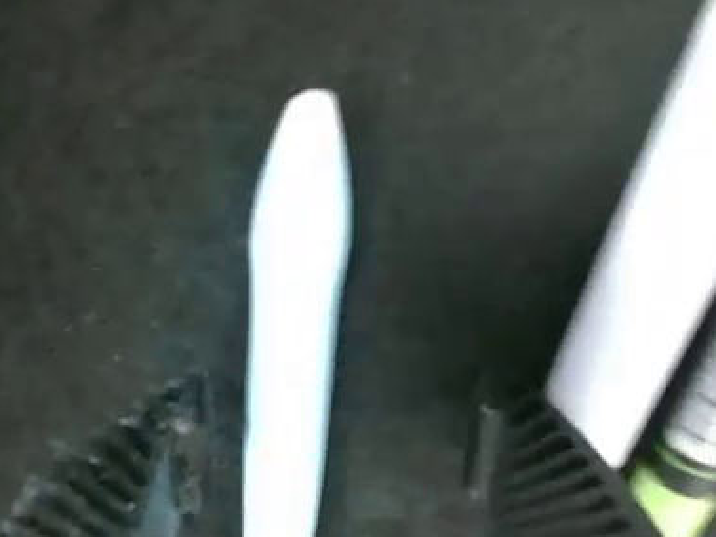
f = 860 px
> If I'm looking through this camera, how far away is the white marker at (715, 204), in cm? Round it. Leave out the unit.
11
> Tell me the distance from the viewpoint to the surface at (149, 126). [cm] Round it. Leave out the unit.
11
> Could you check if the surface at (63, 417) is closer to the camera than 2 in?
nope
